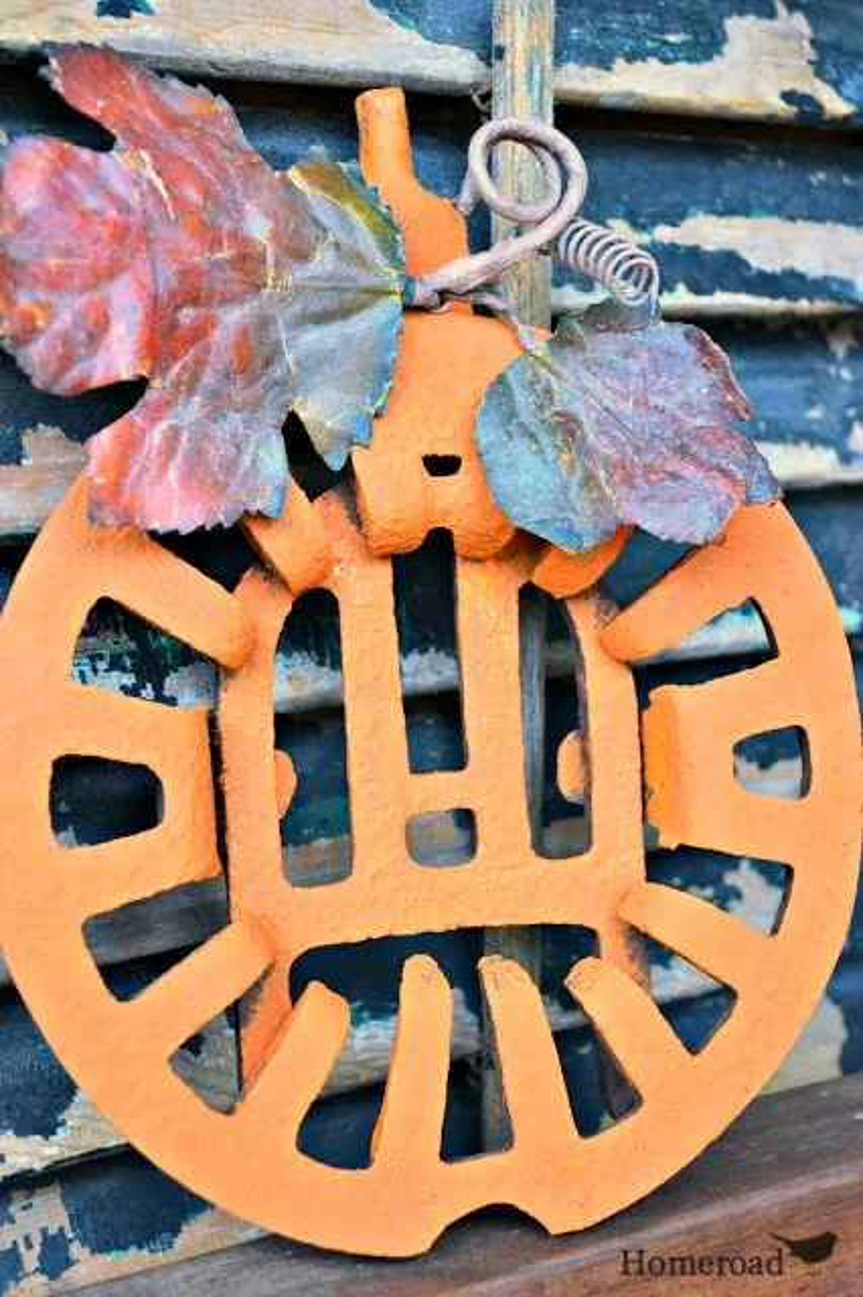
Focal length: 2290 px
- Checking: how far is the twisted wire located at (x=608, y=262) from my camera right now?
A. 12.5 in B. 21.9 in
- B
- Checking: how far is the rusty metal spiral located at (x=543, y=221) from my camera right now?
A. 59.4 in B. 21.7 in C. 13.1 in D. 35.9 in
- B
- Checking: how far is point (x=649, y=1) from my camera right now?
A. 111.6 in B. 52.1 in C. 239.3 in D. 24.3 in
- D
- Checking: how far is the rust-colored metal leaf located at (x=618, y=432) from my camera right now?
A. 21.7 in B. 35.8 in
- A
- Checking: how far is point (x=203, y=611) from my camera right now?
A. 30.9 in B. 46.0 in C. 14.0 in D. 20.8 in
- D
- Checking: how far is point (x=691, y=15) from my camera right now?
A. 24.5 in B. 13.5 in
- A
